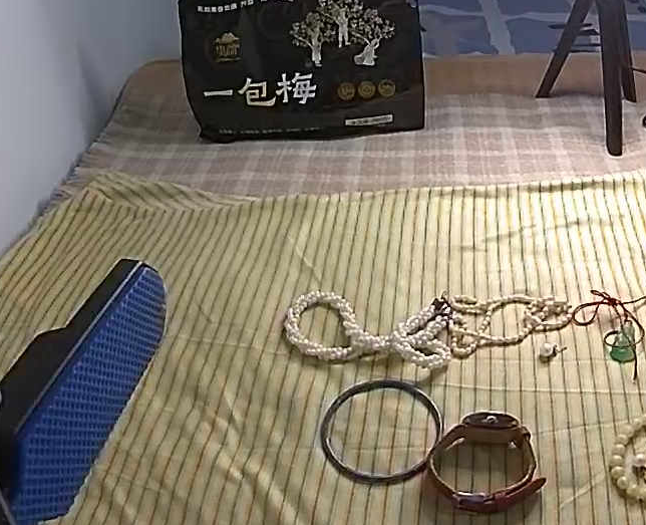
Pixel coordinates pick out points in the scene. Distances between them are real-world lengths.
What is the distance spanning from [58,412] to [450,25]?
838 mm

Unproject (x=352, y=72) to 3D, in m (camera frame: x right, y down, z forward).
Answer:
(0.027, -0.182, 0.574)

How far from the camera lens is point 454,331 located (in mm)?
410

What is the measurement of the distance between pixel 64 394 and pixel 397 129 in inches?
21.66

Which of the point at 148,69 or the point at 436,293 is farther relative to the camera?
the point at 148,69

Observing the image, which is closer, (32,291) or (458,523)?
(458,523)

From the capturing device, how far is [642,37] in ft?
2.45

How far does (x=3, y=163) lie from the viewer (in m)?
0.50

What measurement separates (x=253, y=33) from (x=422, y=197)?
22.8 cm

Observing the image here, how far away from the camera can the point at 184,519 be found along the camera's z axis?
332mm

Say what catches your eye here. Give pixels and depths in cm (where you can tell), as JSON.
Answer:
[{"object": "pearl necklace", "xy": [365, 343]}, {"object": "bangle", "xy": [382, 432]}, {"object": "brown-strapped watch", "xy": [485, 460], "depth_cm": 34.1}]

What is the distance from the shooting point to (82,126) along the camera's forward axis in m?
0.63

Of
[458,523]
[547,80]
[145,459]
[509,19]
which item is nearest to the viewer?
[458,523]

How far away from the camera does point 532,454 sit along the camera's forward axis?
320 millimetres

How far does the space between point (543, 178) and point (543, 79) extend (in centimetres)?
19.9

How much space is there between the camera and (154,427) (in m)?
0.38

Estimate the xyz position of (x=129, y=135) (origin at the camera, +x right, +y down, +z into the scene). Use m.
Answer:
(-0.212, -0.128, 0.643)

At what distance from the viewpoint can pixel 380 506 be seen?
33.0 centimetres
